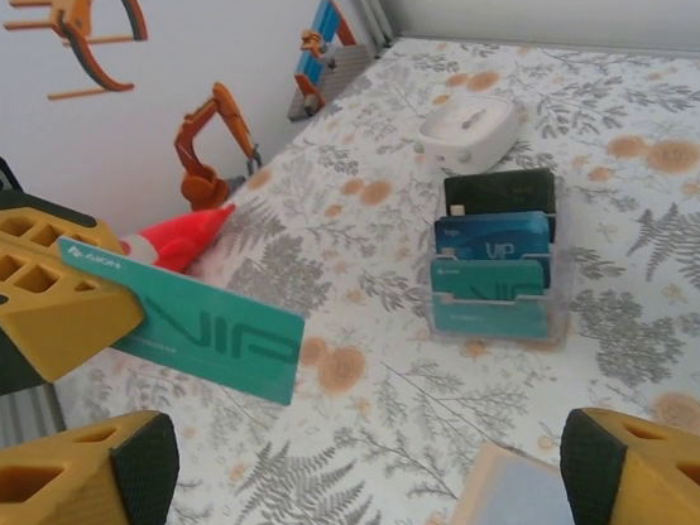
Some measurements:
(1) Say the depth of the teal credit card at column 202, row 332.
(a) 17cm
(b) 9cm
Solution: a
(2) Next, the distance between the teal credit card at column 202, row 332 and the card holder at column 499, row 318.
(a) 13cm
(b) 110cm
(c) 53cm
(d) 26cm
Solution: d
(3) Compared with the point at column 490, row 215, is the point at column 387, row 169 closer to the camera?
(a) Yes
(b) No
Solution: b
(4) Quick one: depth of the card holder at column 499, row 318?
(a) 67cm
(b) 21cm
(c) 37cm
(d) 12cm
Solution: c
